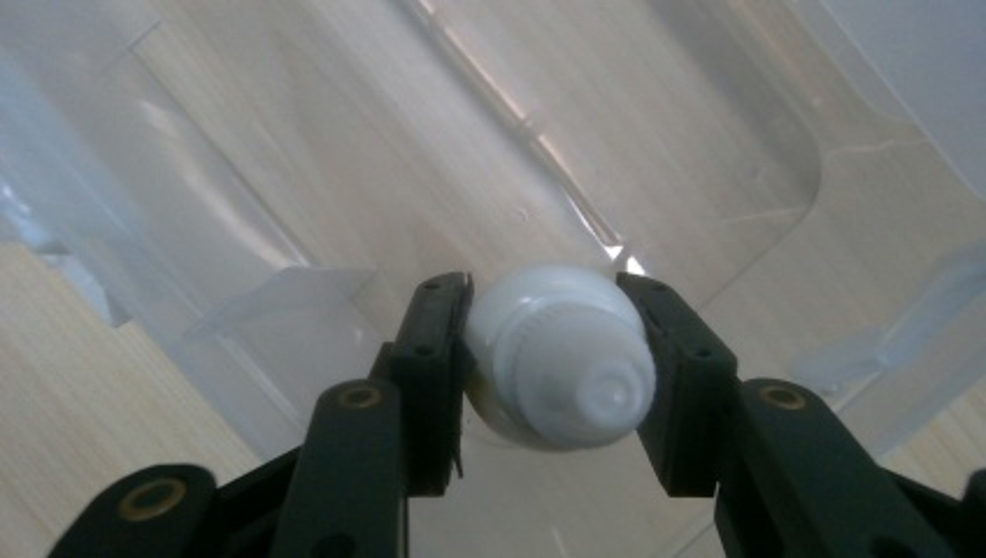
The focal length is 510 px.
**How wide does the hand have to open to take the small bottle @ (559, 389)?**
27 mm, roughly.

